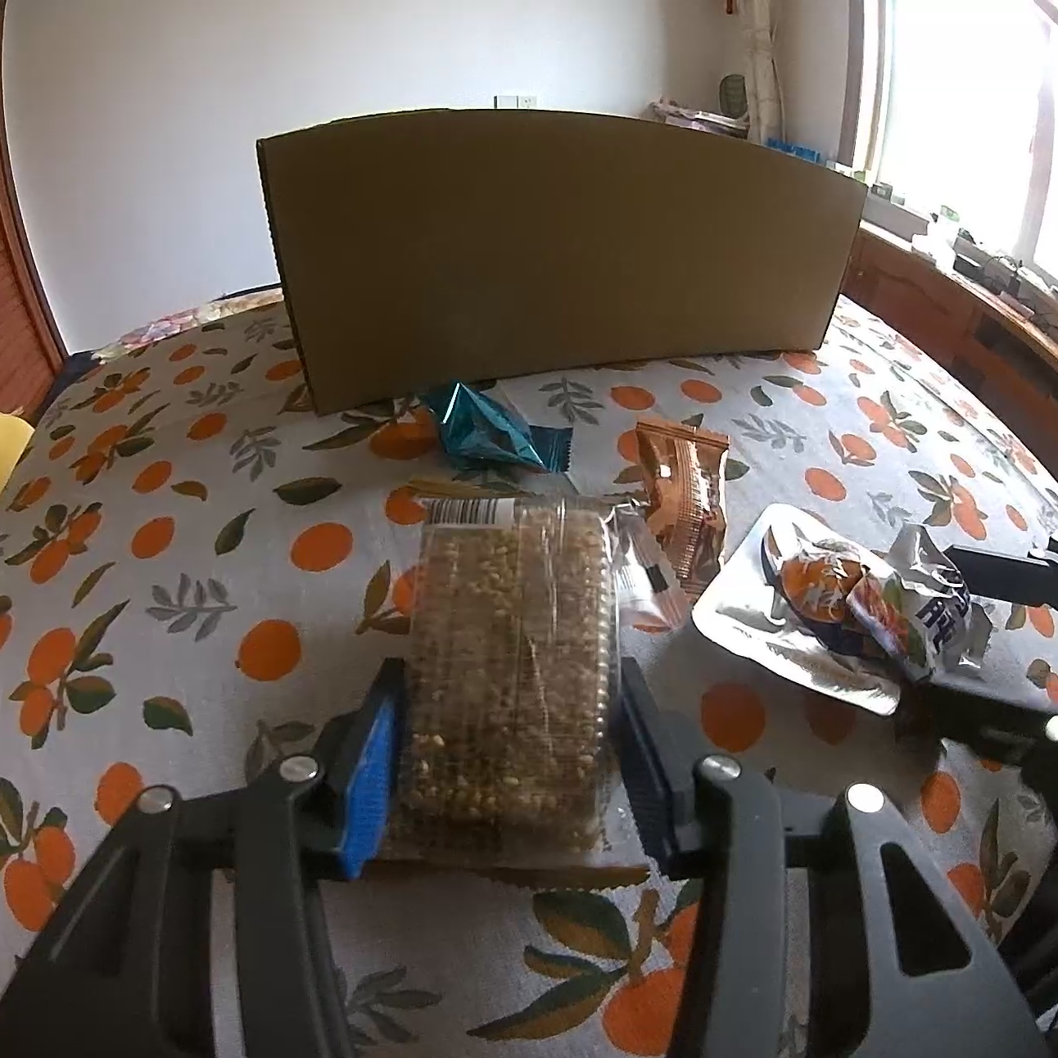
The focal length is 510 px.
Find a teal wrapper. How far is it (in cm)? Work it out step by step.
Pixel: (477, 430)
Edges: (430, 410), (567, 467)
Apparent size = sqrt((567 - 430)**2 + (467 - 410)**2) = 148 px
Real size ~ 5.3 cm
Depth = focal length * real size / apparent size = 510 * 5.3 / 148 = 18.3 cm
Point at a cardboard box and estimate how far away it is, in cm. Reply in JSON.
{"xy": [445, 246], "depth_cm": 16.1}
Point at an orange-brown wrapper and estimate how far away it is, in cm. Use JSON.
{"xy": [681, 459], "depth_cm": 16.1}
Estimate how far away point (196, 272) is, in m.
1.392
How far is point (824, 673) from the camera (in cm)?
11.2
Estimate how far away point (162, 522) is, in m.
0.161
